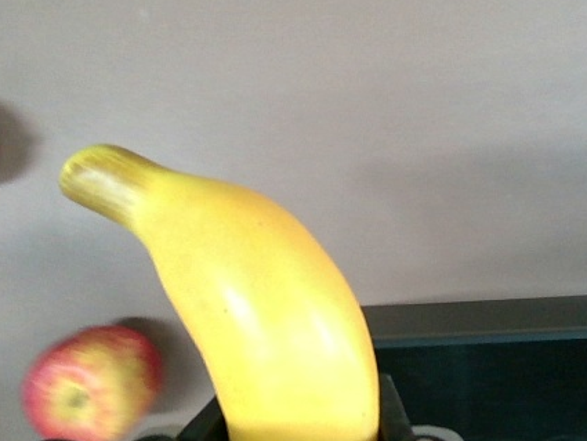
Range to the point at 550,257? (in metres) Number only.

0.338

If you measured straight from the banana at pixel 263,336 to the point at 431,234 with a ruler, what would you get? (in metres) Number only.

0.249

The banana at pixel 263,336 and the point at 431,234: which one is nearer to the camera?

banana at pixel 263,336

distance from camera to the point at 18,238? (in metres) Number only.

0.389

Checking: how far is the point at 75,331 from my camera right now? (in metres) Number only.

0.391

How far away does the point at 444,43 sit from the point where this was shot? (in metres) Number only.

0.335

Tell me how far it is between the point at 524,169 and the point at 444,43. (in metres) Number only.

0.096

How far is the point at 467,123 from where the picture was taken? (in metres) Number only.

0.338

